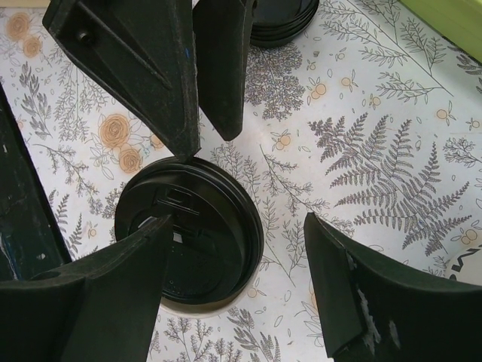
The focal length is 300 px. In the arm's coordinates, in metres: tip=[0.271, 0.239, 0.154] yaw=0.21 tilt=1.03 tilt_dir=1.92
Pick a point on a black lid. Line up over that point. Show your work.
Black lid: pixel (216, 253)
Where the gripper would land: (238, 222)
Gap right in the picture ≈ -0.011 m
Gap up in the picture ≈ -0.015 m
Picture right, in the arm's axes = (cos(yaw), sin(yaw)) = (cos(0.21), sin(0.21)) = (0.978, 0.208)
Picture up, in the arm's axes = (-sin(yaw), cos(yaw)) = (-0.208, 0.978)
Move = gap right × picture right + gap up × picture up = -0.011 × (0.978, 0.208) + (-0.015) × (-0.208, 0.978) = (-0.008, -0.017) m
New position = tip + move = (0.271, 0.239) + (-0.008, -0.017) = (0.263, 0.222) m
Distance to move = √((-0.008)² + (-0.017)²) = 0.019 m
Lined up to begin with (within 0.02 m)? 0.019 < 0.02, so yes
